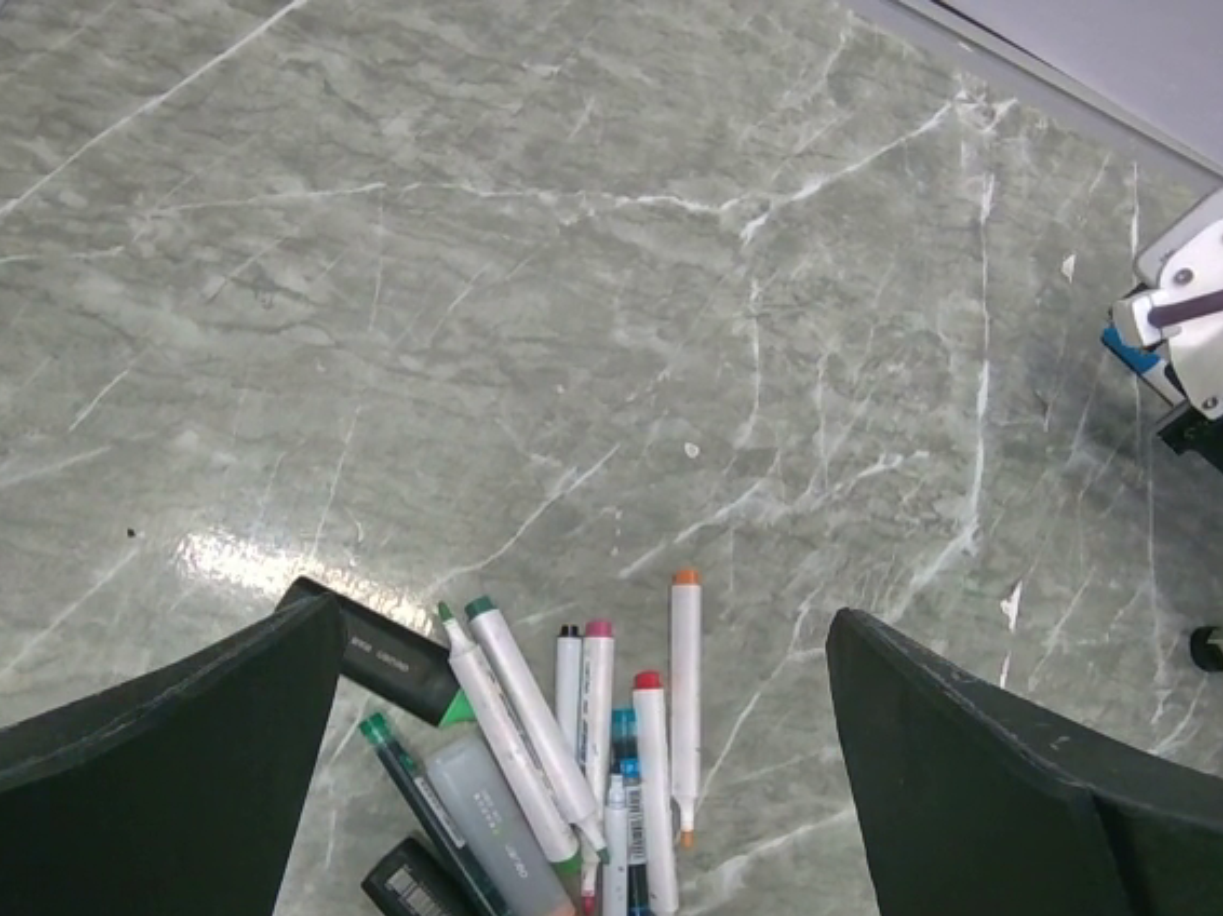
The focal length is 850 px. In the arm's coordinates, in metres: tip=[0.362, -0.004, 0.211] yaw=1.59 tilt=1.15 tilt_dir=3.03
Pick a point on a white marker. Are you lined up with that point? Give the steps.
White marker: at (469, 664)
Spot straight below the gripper: (467, 682)
Error right in the image ≈ 0.000 m
Error up in the image ≈ 0.007 m
Image right, in the arm's axes = (cos(yaw), sin(yaw)) = (cos(1.59), sin(1.59)) = (-0.019, 1.000)
Image up, in the arm's axes = (-sin(yaw), cos(yaw)) = (-1.000, -0.019)
Move = error right · image right + error up · image up = 0.000 · (-0.019, 1.000) + 0.007 · (-1.000, -0.019) = (-0.007, 0.000) m
New position = tip + move = (0.362, -0.004) + (-0.007, 0.000) = (0.355, -0.004) m
Distance to move = √((-0.007)² + 0.000²) = 0.007 m
Lined up (within 0.02 m)? 0.007 < 0.02, so yes
